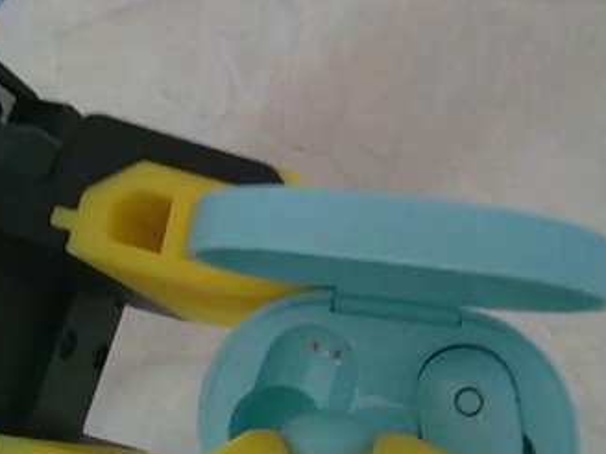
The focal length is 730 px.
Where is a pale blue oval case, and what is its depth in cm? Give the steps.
Pixel: (379, 351)
Opposite edges: (205, 379), (572, 404)
Size in pixels = sqrt((572 - 205)^2 + (404 - 379)^2) = 368 px
True size ≈ 5.7 cm
Distance from the camera = focal length * true size / size in pixels = 730 * 5.7 / 368 = 11.3 cm
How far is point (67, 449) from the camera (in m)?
0.115
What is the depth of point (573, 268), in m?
0.088
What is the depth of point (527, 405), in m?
0.109
